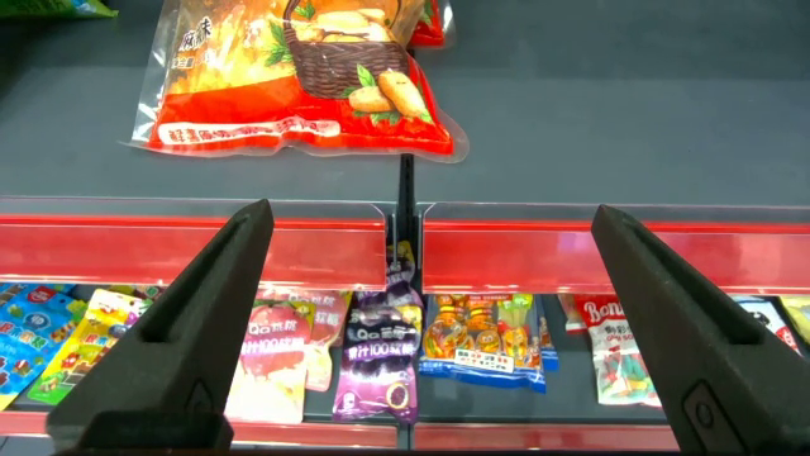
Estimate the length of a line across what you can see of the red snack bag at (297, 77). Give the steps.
Physical size ≈ 15.6 cm
Endpoints: (147, 75), (425, 80)
Size in the image = sqrt((425 - 147)^2 + (80 - 75)^2) = 278 px
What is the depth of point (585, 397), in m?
0.488
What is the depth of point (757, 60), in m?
0.274
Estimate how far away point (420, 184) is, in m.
0.201
